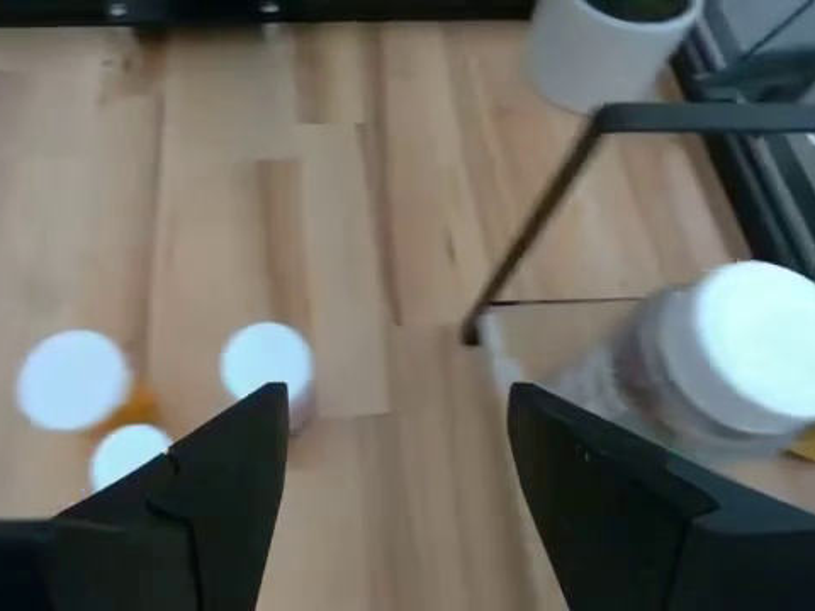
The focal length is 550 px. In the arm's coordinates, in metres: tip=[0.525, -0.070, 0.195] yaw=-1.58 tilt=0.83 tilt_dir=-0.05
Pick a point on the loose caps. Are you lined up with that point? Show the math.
Loose caps: at (267, 367)
Spot straight below the gripper: (359, 517)
Gap right in the picture: about -0.042 m
Gap up in the picture: about 0.051 m
Picture right, in the arm's axes = (cos(yaw), sin(yaw)) = (cos(-1.58), sin(-1.58)) = (-0.009, -1.000)
Picture up, in the arm's axes = (-sin(yaw), cos(yaw)) = (1.000, -0.009)
Move = gap right * picture right + gap up * picture up = -0.042 * (-0.009, -1.000) + 0.051 * (1.000, -0.009) = (0.051, 0.042) m
Target = tip + move = (0.525, -0.070) + (0.051, 0.042) = (0.576, -0.028) m
Distance to move = sqrt(0.051^2 + 0.042^2) = 0.066 m
Lined up (within 0.02 m)? 0.066 >= 0.02, so no
